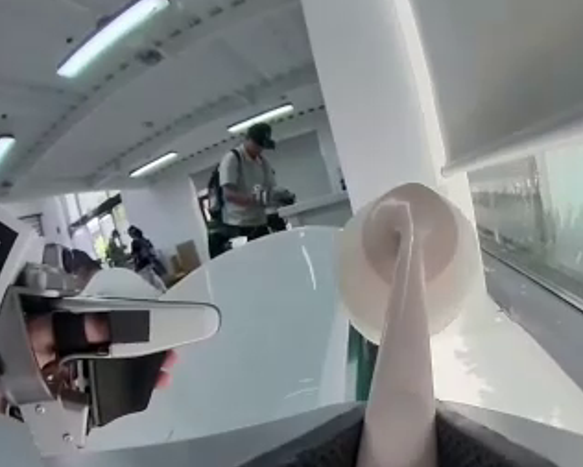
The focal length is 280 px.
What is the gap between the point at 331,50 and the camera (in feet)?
1.546

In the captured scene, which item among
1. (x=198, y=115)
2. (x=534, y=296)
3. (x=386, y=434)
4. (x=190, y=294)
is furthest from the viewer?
(x=198, y=115)

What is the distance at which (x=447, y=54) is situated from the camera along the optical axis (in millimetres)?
298

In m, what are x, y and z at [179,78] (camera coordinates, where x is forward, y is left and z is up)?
(4.238, 1.801, 2.309)

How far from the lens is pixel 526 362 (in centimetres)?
29.5

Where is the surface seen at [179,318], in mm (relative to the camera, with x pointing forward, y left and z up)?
(181, 73, -51)

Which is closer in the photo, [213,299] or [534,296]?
[534,296]

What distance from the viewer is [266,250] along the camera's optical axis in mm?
1281

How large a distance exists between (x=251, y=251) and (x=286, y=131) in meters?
5.868

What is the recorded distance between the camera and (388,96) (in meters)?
0.445

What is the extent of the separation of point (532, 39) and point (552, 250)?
0.669m

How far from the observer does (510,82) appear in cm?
16.1

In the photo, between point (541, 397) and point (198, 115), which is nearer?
point (541, 397)

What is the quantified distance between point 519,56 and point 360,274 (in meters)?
0.195

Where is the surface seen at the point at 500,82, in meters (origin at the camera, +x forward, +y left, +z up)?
(0.177, -0.162, 0.136)

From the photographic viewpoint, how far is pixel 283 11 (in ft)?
10.124

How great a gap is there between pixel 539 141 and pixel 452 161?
236 millimetres

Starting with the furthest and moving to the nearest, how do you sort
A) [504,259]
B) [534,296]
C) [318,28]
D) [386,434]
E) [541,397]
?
[504,259], [318,28], [534,296], [541,397], [386,434]

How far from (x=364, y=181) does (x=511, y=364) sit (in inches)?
15.68

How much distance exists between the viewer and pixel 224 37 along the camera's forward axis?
3.473 m

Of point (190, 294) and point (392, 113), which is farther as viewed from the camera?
point (190, 294)

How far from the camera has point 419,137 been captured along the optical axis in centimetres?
43.4

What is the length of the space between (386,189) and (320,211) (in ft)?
4.210
